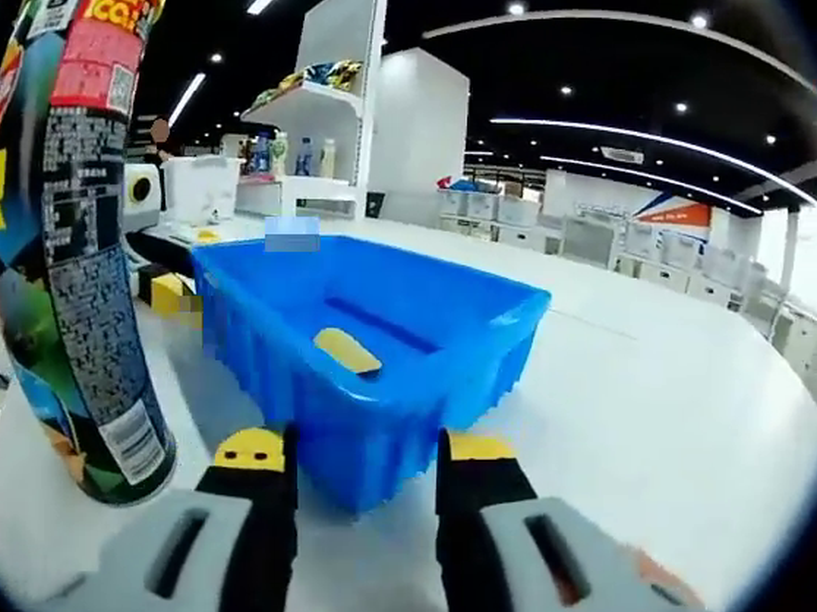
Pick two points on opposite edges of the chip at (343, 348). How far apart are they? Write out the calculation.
Physical span: about 4.7 cm
Endpoints: (319, 330), (375, 371)
Span in pixels = sqrt((375 - 319)^2 + (371 - 330)^2) = 69 px
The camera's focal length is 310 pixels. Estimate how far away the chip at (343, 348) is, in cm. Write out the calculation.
Distance from the camera = focal length * physical span / span in pixels = 310 * 4.7 / 69 = 21.1 cm
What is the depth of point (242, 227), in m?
0.871
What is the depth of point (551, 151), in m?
4.946
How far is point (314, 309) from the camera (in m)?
0.294
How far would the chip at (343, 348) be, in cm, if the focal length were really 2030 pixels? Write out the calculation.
Distance from the camera = focal length * physical span / span in pixels = 2030 * 4.7 / 69 = 138.3 cm
